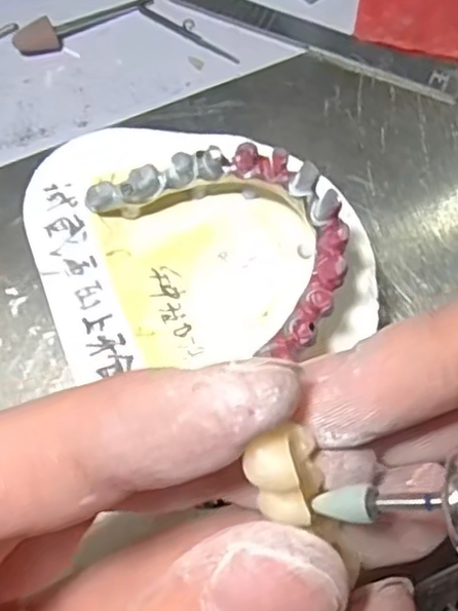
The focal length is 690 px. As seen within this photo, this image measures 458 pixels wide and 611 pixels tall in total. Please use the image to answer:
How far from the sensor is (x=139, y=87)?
215 mm

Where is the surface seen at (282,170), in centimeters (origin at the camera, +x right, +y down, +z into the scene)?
(1.1, -2.8, 14.0)

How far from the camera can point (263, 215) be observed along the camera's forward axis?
148 mm

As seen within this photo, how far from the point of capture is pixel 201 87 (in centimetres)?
21.3

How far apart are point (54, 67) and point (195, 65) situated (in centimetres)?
4.5

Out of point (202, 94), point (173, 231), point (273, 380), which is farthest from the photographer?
point (202, 94)

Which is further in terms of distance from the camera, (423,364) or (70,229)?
(70,229)

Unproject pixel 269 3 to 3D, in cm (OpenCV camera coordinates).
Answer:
(1.4, -9.9, 21.9)

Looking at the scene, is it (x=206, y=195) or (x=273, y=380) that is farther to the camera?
(x=206, y=195)

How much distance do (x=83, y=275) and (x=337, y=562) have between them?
0.082m

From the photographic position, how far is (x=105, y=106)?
0.215m

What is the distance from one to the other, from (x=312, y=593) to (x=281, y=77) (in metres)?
0.166

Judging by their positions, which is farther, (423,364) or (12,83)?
(12,83)

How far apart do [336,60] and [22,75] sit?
9.9 cm

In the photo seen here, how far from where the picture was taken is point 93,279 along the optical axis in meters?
0.145

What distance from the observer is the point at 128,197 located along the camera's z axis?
14.1 centimetres

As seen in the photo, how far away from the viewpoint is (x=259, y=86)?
0.211 metres

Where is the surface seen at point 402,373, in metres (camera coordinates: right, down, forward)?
(0.023, 0.009, 0.091)

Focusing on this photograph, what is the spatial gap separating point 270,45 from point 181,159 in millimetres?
92

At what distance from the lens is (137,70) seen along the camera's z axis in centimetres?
21.7

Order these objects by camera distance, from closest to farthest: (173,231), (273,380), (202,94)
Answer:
(273,380), (173,231), (202,94)

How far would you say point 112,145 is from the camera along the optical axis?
15.5 centimetres

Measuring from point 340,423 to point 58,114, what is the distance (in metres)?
0.160
